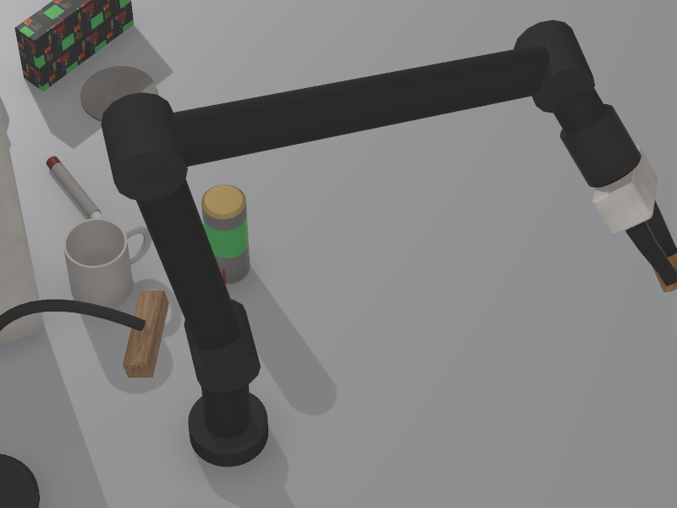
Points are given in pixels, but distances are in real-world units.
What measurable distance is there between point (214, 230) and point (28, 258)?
0.223 meters

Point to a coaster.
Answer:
(112, 88)

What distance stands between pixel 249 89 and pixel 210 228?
34.2cm

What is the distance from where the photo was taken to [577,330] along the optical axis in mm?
2353

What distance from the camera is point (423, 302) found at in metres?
2.379

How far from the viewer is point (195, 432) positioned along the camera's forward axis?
7.287 feet

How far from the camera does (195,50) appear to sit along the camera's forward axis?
2643 mm

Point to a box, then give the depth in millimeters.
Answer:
(68, 36), 2571 millimeters

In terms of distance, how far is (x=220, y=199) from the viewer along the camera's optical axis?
230.6cm

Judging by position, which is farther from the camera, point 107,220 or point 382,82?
point 107,220

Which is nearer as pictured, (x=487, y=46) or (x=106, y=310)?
(x=106, y=310)

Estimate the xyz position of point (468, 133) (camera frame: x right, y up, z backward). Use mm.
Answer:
(170, 157, -2550)

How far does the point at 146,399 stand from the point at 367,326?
28.1 cm

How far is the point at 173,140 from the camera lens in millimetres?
1819

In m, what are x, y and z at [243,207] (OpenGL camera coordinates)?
(-0.112, 0.054, -2.302)

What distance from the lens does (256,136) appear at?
1.890 meters

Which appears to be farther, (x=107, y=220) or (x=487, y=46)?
(x=487, y=46)

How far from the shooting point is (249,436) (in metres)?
2.218

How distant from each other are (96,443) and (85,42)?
0.616 metres
